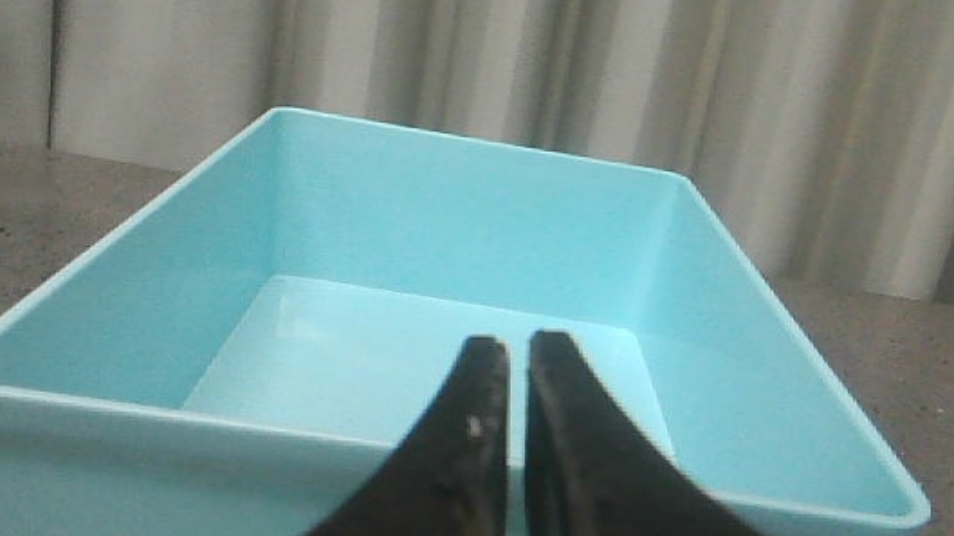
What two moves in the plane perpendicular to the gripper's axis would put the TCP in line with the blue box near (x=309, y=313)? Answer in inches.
Left: 4.2 inches, then down: 6.3 inches.
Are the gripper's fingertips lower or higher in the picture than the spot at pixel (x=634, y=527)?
Higher.
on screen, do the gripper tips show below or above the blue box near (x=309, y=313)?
Below.
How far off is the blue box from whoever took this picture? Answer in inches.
18.9 inches.
